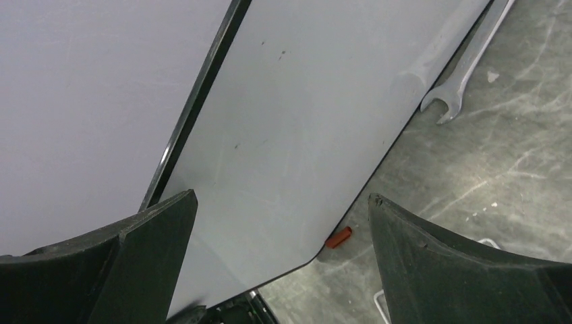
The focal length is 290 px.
Projected onto the approach axis, the distance from the fingertips to the wrench at (x=447, y=92) comes to eight inches.
The lateral correction needed for the wrench at (x=447, y=92) is to the right.
